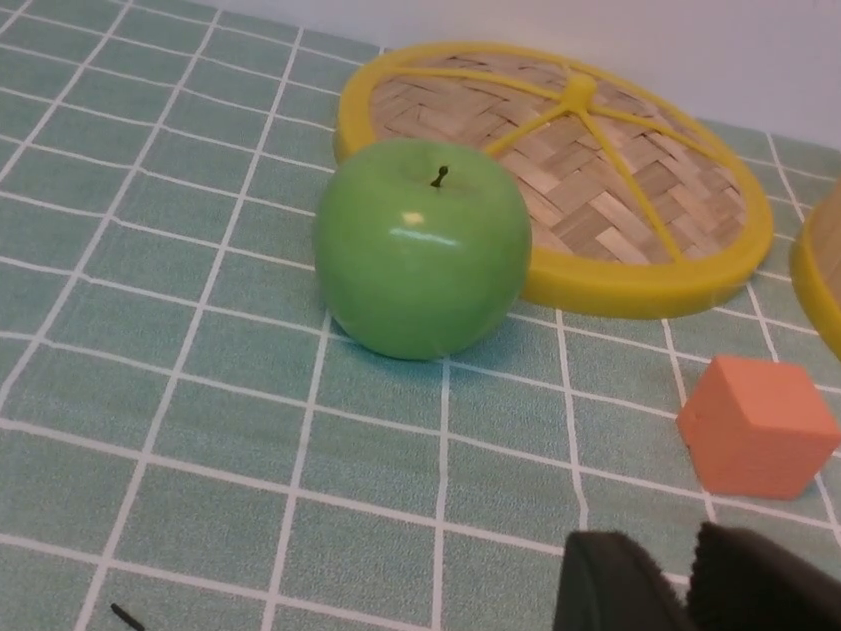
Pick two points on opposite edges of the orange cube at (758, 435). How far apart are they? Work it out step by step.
True size ≈ 4.9 cm
Endpoints: (751, 496), (768, 360)
Size in pixels = √((768 - 751)² + (496 - 360)²) = 137 px
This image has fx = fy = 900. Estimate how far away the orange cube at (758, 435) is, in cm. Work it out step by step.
Depth = focal length × true size / size in pixels = 900 × 4.9 / 137 = 32.2 cm
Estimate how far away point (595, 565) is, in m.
0.104
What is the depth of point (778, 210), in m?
0.482
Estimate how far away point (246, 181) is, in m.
0.400
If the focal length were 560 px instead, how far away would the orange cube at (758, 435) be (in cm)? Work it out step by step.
Depth = focal length × true size / size in pixels = 560 × 4.9 / 137 = 20.0 cm
